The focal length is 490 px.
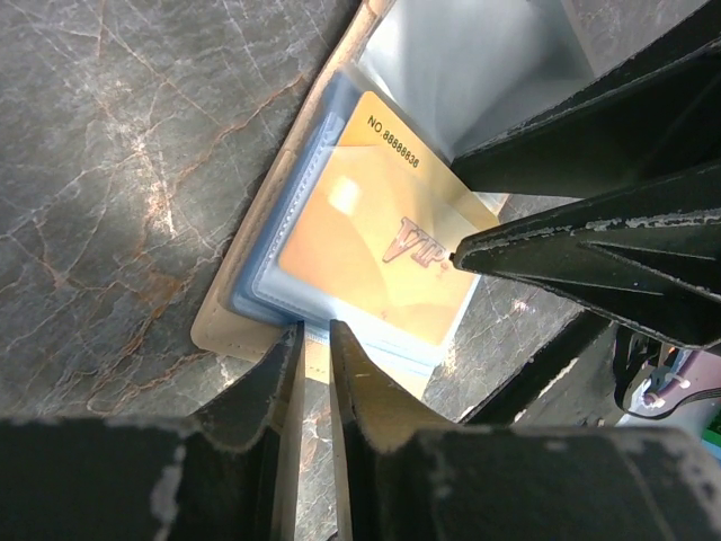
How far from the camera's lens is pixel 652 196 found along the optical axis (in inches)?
5.05

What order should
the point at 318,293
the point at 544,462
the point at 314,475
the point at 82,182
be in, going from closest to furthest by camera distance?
the point at 544,462 < the point at 82,182 < the point at 318,293 < the point at 314,475

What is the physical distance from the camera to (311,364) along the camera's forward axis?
0.515 feet

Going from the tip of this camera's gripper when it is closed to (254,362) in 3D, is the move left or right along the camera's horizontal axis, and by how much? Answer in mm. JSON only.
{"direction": "left", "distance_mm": 18}

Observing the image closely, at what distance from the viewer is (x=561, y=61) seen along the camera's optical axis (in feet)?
0.68

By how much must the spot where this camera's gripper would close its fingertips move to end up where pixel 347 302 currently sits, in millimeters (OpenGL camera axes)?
(10, 9, -2)

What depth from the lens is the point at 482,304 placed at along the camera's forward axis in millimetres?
223

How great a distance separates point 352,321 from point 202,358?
0.05 m

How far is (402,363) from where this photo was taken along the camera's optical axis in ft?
0.59

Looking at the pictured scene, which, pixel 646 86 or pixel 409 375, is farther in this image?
pixel 409 375

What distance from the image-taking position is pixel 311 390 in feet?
0.55

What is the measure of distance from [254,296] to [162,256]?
0.087 feet

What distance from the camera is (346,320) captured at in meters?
0.15

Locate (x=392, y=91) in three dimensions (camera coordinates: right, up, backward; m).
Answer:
(0.010, 0.055, -0.151)

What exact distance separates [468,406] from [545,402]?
0.09m

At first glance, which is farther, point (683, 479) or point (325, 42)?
point (325, 42)

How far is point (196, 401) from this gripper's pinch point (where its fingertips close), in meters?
0.04

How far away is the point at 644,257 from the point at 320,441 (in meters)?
0.12

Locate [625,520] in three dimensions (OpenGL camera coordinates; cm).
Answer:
(1.6, -1.5, -3.1)

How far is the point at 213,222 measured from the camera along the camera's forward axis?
0.12 metres

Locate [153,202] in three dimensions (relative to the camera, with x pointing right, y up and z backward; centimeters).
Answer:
(-4.9, 1.6, -11.2)

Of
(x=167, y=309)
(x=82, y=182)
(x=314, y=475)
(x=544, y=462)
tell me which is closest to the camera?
(x=544, y=462)

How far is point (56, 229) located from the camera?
10.0cm

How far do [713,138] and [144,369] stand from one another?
0.18 m

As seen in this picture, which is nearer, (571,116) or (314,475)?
(571,116)

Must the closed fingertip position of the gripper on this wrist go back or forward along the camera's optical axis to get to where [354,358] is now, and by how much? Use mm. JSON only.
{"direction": "back", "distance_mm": 40}
